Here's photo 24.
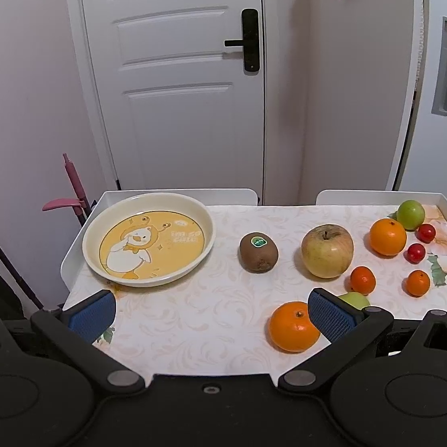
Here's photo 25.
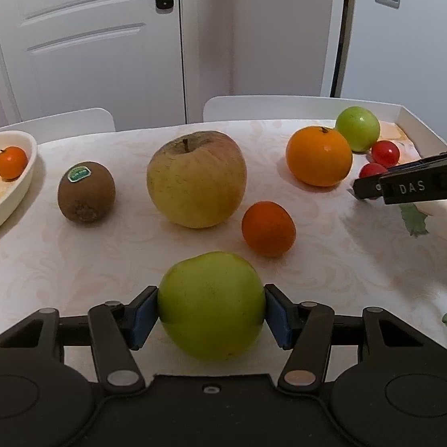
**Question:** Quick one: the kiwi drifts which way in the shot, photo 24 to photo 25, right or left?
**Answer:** left

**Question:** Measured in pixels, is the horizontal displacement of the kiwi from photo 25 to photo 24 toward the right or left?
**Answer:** right

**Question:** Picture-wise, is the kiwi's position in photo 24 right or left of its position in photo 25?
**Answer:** right

